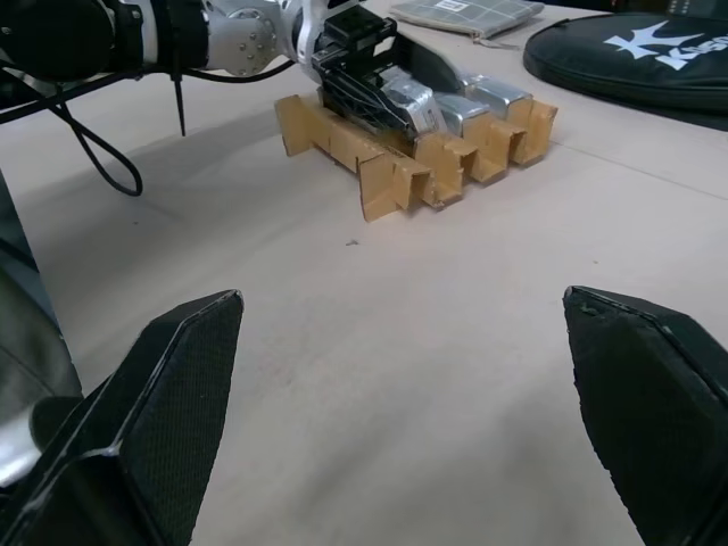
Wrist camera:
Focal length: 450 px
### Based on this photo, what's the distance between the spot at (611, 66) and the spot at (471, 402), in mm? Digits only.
389

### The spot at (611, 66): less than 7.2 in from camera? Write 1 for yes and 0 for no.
0

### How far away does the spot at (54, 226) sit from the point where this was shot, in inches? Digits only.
14.8

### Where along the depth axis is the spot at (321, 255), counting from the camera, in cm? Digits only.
30.5

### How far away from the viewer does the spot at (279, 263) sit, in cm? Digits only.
30.4

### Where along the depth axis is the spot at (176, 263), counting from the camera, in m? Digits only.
0.317

